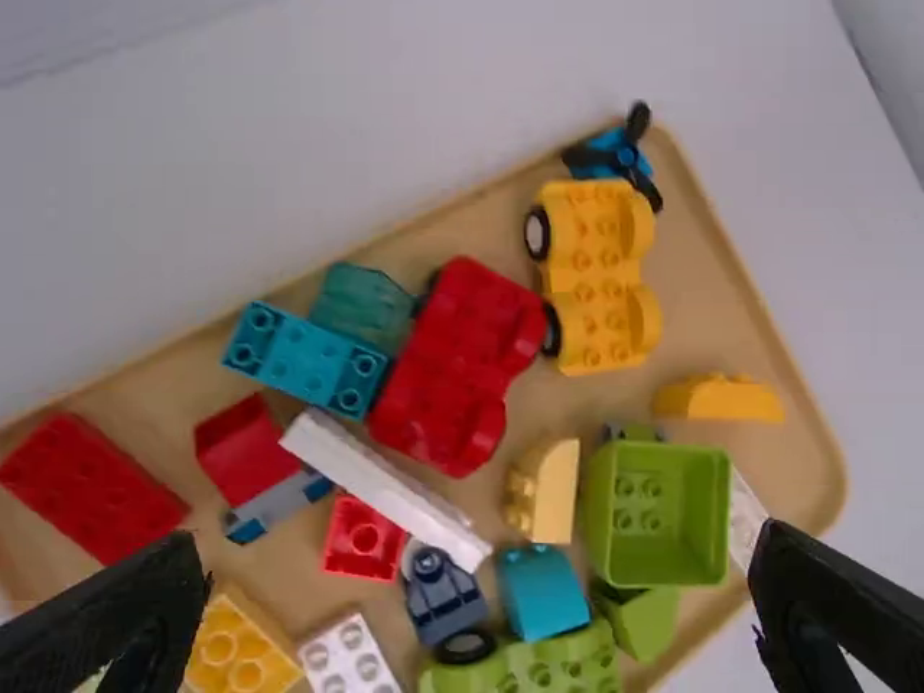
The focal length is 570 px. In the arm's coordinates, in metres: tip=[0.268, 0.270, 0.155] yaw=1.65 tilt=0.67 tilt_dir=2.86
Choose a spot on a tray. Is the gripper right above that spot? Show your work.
Tray: pixel (708, 311)
Spot straight below the gripper: (381, 492)
Gap right in the picture: about 0.193 m
Gap up in the picture: about 0.096 m
Picture right, in the arm's axes = (cos(yaw), sin(yaw)) = (cos(1.65), sin(1.65)) = (-0.079, 0.997)
Picture up, in the arm's axes = (-sin(yaw), cos(yaw)) = (-0.997, -0.079)
Move = gap right * picture right + gap up * picture up = 0.193 * (-0.079, 0.997) + 0.096 * (-0.997, -0.079) = (-0.111, 0.185) m
Target = tip + move = (0.268, 0.270) + (-0.111, 0.185) = (0.157, 0.455) m
Distance to move = sqrt((-0.111)^2 + 0.185^2) = 0.216 m
Lined up (within 0.02 m)? 0.216 >= 0.02, so no
